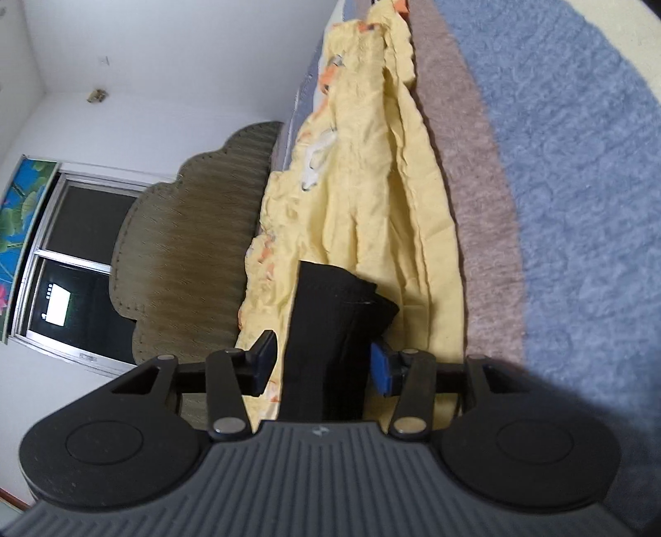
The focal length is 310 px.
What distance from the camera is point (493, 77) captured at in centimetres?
13.9

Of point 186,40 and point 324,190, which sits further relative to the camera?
point 186,40

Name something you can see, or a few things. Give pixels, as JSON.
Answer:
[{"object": "dark window", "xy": [70, 290]}, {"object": "pants", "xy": [330, 313]}]

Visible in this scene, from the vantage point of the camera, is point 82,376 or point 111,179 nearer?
point 82,376

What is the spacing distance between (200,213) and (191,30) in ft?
3.850

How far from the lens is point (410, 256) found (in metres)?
0.182

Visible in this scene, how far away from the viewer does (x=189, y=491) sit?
0.121 feet

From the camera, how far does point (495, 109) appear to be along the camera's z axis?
0.137 metres

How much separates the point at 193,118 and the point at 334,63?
1.876 meters

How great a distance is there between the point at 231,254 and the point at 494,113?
1.573m

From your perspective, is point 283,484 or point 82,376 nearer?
point 283,484

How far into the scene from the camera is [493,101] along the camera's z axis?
0.455 feet

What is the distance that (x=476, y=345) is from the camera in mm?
128

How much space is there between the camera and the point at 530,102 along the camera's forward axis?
111 mm

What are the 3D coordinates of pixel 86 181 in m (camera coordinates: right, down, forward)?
(-1.593, -0.573, 1.571)

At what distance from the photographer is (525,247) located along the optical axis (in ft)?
0.365

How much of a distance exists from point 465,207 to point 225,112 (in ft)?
7.265

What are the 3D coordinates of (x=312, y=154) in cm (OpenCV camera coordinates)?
(-1.3, -13.2, 34.9)
